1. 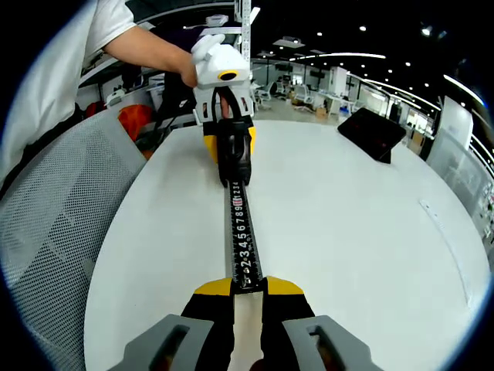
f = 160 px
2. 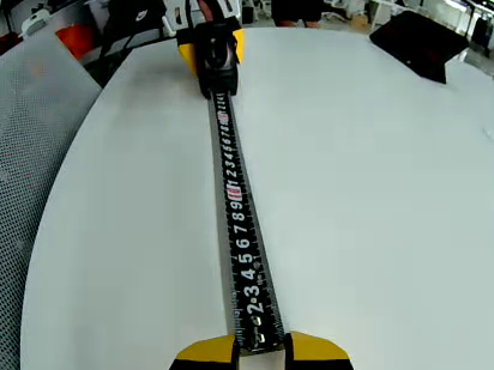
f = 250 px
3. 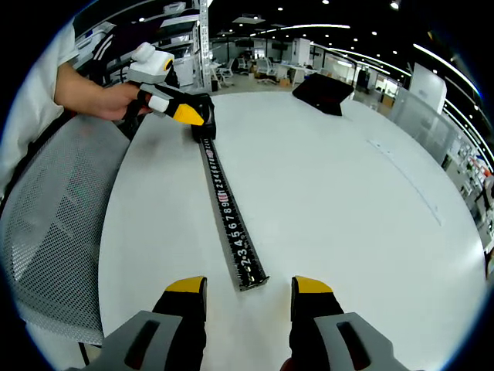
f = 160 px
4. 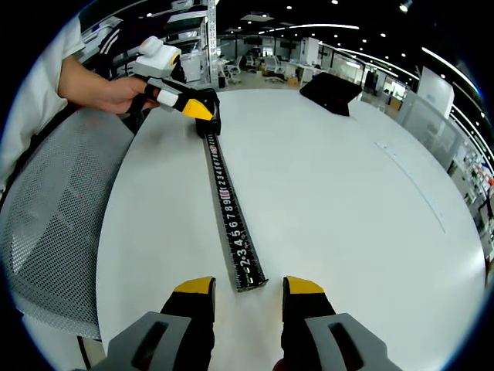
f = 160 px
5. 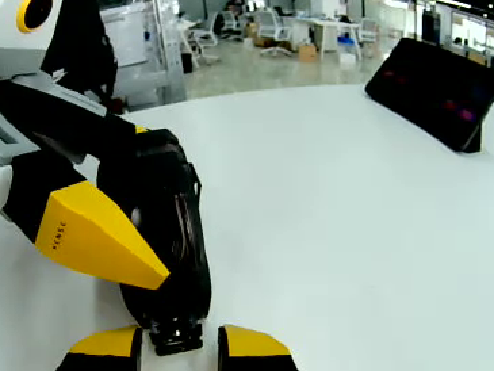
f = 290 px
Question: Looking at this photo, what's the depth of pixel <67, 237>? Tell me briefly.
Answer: 8.1 centimetres.

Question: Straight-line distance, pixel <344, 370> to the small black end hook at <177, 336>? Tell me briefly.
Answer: The distance is about 9.4 centimetres.

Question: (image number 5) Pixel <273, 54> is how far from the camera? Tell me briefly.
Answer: It's roughly 402.6 centimetres from the lens.

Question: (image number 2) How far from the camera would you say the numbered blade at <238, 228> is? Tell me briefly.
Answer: Approximately 15.8 centimetres.

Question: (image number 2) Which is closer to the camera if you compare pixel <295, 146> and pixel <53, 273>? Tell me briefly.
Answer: Pretty sure it's pixel <53, 273>.

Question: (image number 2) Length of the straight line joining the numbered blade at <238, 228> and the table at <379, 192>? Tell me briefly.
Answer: Looks like 11.5 centimetres.

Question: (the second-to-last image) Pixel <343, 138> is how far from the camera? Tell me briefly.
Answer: The camera is 30.3 centimetres from pixel <343, 138>.

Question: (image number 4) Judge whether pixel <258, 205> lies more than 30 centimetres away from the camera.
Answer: No.

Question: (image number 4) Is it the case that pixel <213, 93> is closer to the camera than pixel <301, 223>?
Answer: No.

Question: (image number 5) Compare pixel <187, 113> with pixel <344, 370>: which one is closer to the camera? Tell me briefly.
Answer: Pixel <344, 370>.

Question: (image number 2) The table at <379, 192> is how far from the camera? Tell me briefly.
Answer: Looks like 18.2 centimetres.

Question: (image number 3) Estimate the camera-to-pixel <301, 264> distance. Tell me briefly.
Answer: Close to 14.5 centimetres.

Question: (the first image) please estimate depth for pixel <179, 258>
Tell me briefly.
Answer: The depth is 14.9 centimetres.

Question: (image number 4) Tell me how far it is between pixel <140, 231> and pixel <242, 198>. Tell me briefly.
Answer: That's roughly 13.0 centimetres.

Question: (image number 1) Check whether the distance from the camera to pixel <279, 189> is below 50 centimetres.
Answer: Yes.

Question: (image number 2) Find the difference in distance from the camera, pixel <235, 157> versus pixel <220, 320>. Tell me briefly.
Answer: Around 7.7 centimetres, I think.

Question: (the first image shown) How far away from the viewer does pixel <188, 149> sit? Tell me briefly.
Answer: 35.2 centimetres.

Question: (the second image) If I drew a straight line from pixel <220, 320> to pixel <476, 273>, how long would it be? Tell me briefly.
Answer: About 19.5 centimetres, straight-line.

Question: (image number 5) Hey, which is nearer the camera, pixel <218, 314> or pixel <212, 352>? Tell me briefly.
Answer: Pixel <212, 352> is the nearer one.

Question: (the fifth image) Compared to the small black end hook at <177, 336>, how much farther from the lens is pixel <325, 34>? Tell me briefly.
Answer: Roughly 378.5 centimetres.

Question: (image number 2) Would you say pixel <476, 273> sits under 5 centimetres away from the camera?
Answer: No.

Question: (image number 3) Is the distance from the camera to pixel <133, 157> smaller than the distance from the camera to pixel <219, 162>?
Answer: No.

